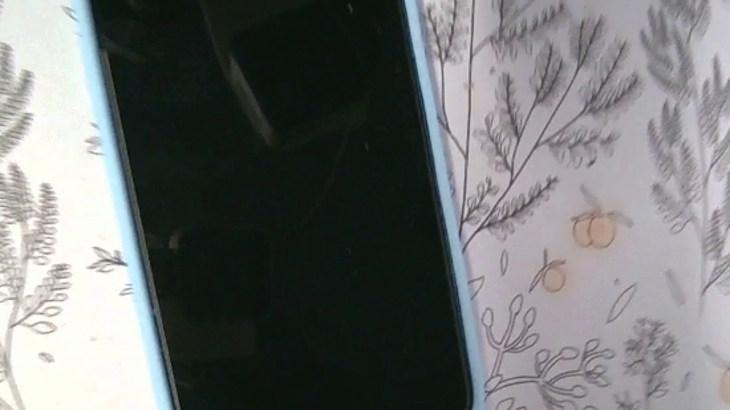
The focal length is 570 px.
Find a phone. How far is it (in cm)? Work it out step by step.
Location: (299, 267)
Edges: (137, 244), (449, 190)
Apparent span = √((449 - 137)² + (244 - 190)²) = 317 px
True span ≈ 7.9 cm
Distance from the camera = focal length × true span / apparent span = 570 × 7.9 / 317 = 14.2 cm
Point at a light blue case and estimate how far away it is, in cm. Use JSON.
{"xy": [81, 1], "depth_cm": 12.9}
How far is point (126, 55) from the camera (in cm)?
12.9
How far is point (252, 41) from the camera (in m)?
0.135
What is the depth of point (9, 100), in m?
0.126
